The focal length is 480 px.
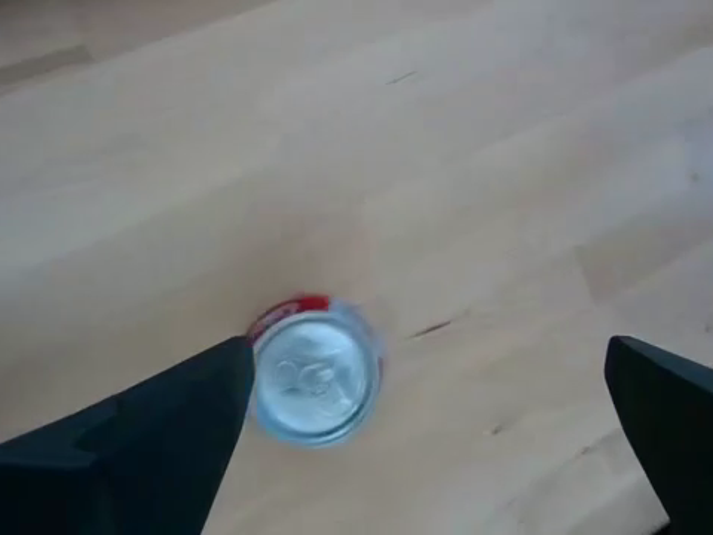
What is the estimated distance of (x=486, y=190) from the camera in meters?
0.338

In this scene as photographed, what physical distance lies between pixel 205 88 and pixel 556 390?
320 millimetres

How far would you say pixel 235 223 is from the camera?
30.9cm

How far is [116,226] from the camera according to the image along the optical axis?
29.7 cm

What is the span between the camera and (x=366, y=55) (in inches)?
12.67

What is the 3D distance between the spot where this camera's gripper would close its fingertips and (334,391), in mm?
94

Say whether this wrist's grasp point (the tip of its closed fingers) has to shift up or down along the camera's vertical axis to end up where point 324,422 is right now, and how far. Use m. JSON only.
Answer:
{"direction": "down", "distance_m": 0.042}

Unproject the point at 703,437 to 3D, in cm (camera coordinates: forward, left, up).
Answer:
(7.3, -5.6, -2.7)

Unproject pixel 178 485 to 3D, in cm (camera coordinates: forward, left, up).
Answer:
(7.8, 2.9, -3.5)

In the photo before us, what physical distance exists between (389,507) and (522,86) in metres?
0.312

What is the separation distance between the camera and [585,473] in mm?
356

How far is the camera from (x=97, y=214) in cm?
29.4

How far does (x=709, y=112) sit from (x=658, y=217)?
0.098 m

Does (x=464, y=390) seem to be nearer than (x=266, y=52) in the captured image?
No

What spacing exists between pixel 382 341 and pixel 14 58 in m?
0.277

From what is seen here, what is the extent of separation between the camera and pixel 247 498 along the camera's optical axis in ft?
1.024

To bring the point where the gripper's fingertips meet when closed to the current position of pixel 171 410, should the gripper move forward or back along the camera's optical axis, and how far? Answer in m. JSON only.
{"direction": "back", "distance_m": 0.033}

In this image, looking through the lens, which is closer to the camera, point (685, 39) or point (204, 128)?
point (204, 128)

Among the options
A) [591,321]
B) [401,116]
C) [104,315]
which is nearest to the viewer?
[104,315]

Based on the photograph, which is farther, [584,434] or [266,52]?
[584,434]

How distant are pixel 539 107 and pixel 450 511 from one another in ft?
0.979

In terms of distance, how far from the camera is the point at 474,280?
33.7 cm

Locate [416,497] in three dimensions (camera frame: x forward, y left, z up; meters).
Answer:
(0.332, -0.042, -0.161)

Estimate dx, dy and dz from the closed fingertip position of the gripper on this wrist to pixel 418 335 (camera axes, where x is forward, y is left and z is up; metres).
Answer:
(0.222, -0.027, -0.026)

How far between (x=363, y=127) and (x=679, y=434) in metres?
0.277

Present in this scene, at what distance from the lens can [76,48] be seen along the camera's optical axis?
0.291 meters

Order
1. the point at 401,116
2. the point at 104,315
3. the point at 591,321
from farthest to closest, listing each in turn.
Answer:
the point at 591,321
the point at 401,116
the point at 104,315
